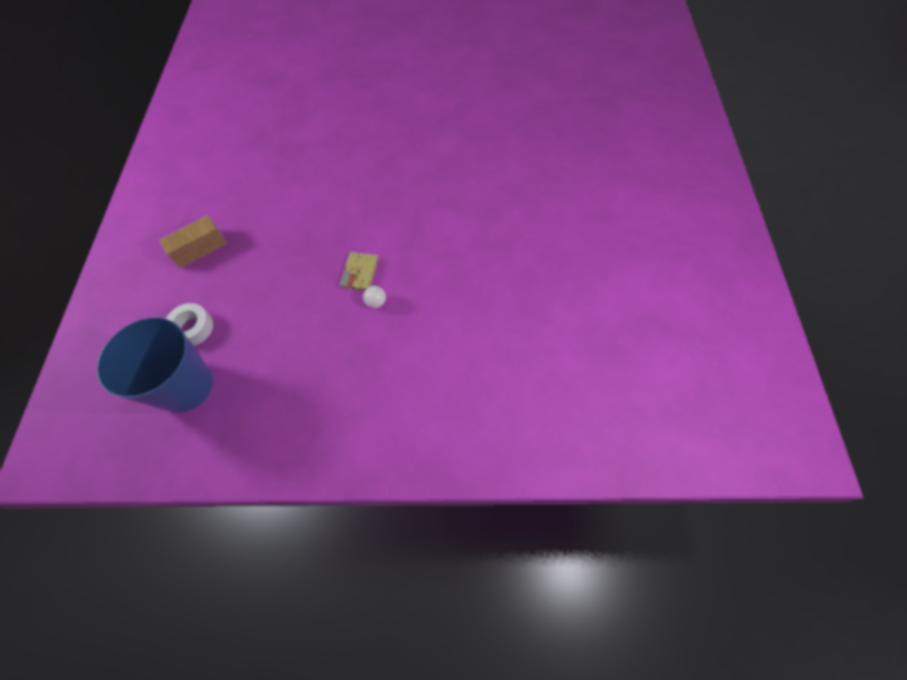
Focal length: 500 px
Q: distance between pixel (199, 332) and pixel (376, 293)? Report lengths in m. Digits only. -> 0.225
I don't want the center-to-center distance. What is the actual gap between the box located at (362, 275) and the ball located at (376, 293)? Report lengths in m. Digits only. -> 0.008
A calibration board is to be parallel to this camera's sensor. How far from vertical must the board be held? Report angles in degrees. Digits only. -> 63
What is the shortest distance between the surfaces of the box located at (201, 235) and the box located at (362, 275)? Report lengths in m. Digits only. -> 0.182
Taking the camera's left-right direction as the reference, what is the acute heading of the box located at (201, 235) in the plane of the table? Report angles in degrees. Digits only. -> 35
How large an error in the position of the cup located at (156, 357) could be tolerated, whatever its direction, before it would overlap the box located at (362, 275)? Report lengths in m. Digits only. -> 0.186
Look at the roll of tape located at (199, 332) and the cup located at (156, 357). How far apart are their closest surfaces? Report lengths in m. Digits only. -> 0.018
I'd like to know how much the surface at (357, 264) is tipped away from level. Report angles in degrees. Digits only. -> 0
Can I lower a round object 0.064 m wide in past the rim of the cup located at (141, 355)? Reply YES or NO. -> YES
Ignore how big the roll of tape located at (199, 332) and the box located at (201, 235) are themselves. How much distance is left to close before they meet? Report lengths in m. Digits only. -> 0.077
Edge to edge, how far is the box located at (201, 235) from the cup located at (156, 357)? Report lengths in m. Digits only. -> 0.141
